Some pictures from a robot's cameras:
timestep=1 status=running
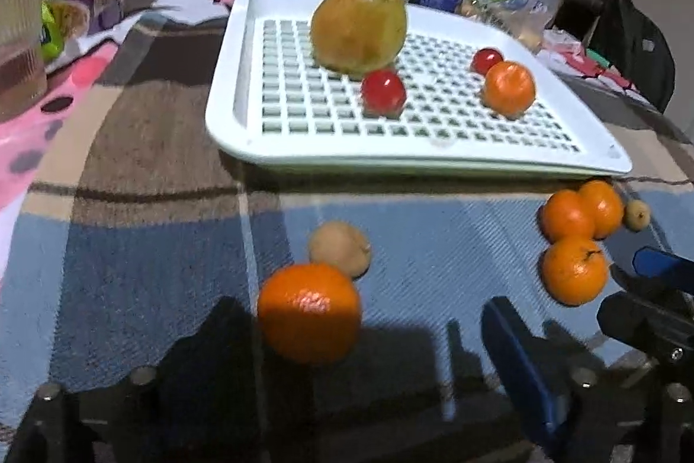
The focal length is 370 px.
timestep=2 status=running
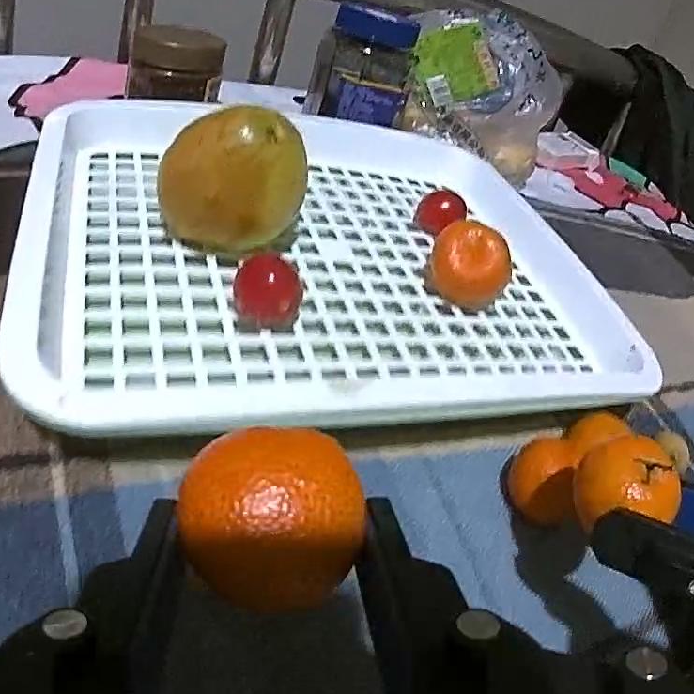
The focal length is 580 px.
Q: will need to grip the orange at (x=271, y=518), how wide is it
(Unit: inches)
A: 1.4
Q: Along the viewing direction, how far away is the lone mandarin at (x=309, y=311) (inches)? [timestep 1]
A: 4.4
